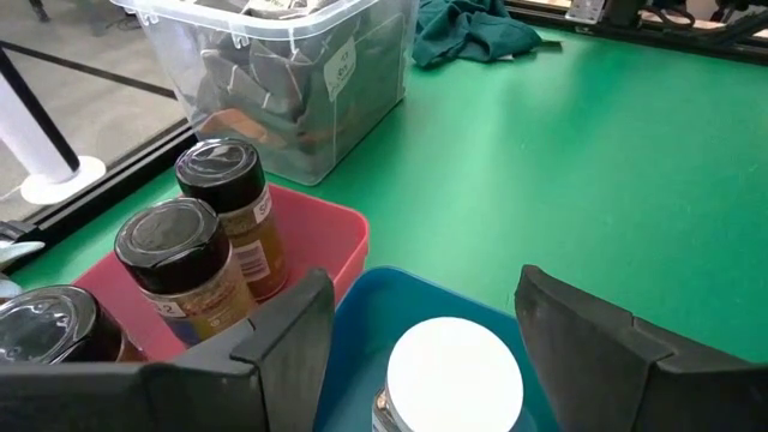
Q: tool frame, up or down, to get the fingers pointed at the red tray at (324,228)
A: Down
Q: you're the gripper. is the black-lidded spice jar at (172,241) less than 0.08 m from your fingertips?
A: No
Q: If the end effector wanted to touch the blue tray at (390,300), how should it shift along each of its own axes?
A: Left by 0.009 m, down by 0.063 m, forward by 0.094 m
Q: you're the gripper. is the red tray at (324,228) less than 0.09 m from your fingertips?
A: No
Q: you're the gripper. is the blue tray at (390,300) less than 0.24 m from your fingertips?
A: Yes
